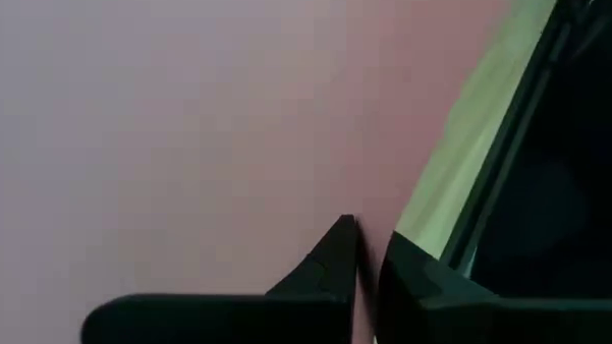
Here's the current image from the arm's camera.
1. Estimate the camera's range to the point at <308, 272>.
65 millimetres
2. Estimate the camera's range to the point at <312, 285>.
60 millimetres
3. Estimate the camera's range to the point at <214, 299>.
34 millimetres
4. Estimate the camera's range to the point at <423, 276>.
63 millimetres
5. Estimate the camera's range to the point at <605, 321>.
34 millimetres
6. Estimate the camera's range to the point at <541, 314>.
34 millimetres
